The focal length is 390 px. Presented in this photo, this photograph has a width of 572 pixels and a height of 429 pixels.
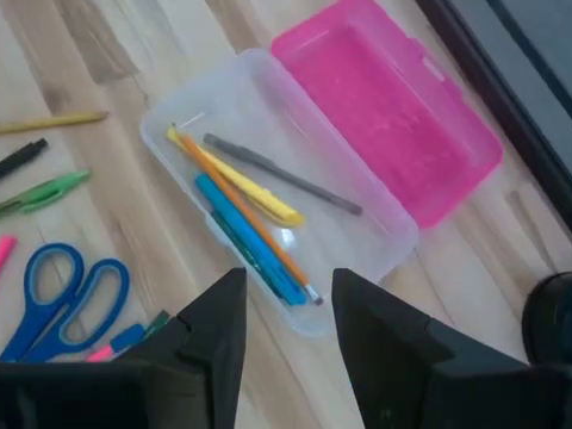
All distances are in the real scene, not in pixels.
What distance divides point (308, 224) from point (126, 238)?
150 millimetres

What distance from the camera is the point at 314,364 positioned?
31.2 cm

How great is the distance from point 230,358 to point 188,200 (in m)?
0.256

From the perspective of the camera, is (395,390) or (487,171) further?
(487,171)

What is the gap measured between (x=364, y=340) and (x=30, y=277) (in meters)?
0.270

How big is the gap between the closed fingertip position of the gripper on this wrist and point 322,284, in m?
0.223

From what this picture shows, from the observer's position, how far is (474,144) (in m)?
0.391

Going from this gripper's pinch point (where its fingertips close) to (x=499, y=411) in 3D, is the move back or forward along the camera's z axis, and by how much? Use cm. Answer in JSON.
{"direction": "back", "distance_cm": 6.3}

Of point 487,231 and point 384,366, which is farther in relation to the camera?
point 487,231

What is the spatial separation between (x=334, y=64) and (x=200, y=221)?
0.206m

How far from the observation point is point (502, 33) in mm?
447

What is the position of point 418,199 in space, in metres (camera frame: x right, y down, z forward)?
(0.123, -0.014, 0.373)

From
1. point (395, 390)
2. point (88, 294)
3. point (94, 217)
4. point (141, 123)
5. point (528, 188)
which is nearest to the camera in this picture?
point (395, 390)

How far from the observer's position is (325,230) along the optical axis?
0.341 meters

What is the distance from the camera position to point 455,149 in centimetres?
39.8

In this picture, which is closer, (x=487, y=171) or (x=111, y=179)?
(x=111, y=179)

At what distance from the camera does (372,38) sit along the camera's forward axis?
40.0 centimetres

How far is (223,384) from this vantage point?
2.70 inches

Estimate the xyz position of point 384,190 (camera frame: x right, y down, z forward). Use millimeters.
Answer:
(80, -20, 328)

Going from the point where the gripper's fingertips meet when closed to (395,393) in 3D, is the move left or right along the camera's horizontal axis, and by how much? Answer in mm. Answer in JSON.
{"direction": "right", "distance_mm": 18}

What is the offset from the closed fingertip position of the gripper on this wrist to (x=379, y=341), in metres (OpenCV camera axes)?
(0.017, 0.005, -0.033)

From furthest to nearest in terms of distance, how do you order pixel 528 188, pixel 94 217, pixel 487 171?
pixel 528 188 → pixel 487 171 → pixel 94 217

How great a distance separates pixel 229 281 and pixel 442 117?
14.34 inches

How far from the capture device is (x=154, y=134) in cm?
32.4

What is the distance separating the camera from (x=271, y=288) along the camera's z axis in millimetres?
312

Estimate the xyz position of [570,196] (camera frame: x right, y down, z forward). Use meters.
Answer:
(0.284, -0.018, 0.412)

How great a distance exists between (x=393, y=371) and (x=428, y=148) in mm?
354
